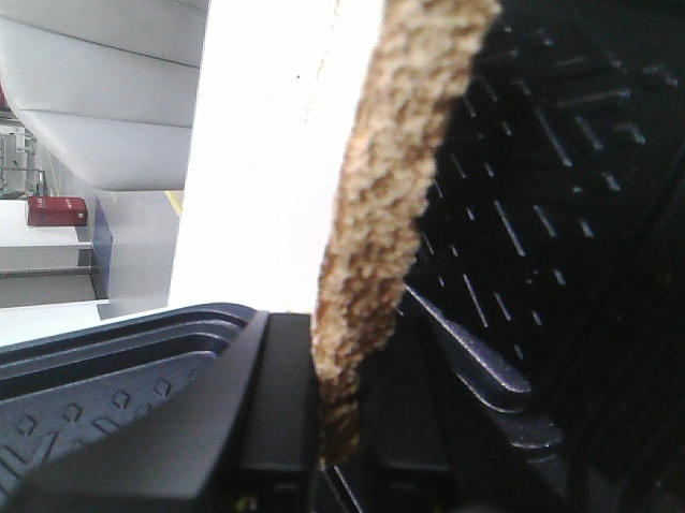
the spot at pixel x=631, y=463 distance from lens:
0.121 m
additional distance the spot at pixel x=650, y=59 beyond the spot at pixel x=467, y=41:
0.041 m
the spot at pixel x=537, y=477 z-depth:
0.072 m
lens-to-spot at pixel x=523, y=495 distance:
0.069 m
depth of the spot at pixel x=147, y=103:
1.058 m
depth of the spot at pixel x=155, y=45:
1.026 m
